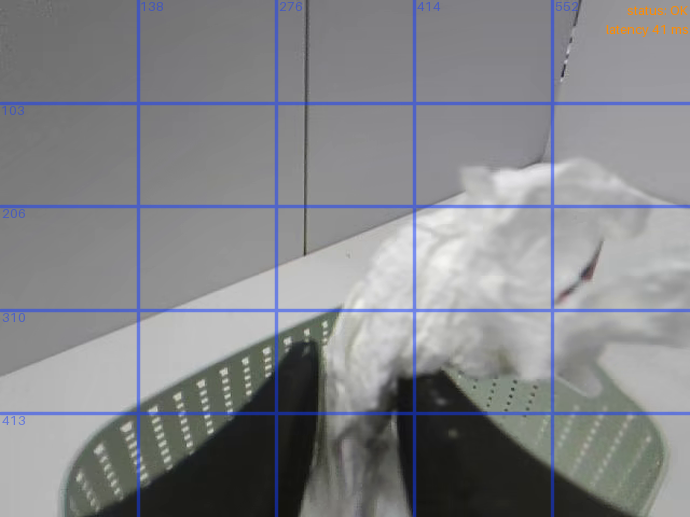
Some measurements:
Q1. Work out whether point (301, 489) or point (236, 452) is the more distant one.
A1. Point (301, 489)

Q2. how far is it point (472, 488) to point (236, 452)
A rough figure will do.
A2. 3 cm

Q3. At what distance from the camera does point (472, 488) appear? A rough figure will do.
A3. 7 cm

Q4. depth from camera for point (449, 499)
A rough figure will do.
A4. 7 cm

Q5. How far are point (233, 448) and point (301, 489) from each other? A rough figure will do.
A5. 3 cm

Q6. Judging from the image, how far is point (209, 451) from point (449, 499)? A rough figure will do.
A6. 3 cm

